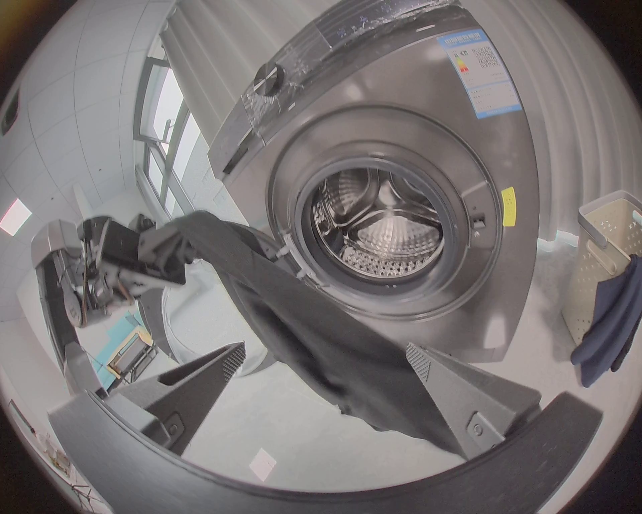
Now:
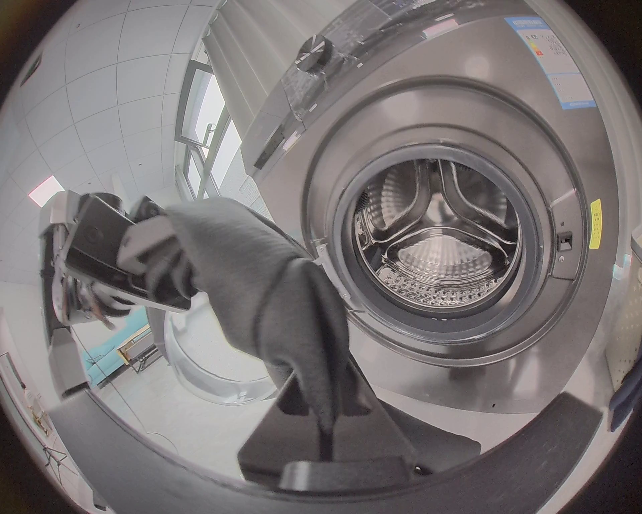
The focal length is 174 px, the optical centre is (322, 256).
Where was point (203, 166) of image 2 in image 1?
[164, 163]
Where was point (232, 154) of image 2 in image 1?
[191, 146]
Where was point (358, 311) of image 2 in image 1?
[324, 286]
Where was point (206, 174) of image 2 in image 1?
[168, 171]
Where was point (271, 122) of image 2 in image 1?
[235, 135]
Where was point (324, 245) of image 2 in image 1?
[289, 235]
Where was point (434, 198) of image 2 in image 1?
[384, 185]
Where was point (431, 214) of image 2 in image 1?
[383, 198]
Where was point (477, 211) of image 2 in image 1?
[423, 195]
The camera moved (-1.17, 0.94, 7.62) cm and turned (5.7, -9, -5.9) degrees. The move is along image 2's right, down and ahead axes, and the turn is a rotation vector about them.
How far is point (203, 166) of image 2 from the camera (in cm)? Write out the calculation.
Same point in image 1: (164, 163)
Lens distortion: too large to triangulate
Depth by eye ≈ 219.6 cm
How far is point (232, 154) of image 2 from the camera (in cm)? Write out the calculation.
Same point in image 1: (191, 146)
Lens distortion: too large to triangulate
Depth by eye ≈ 165.6 cm
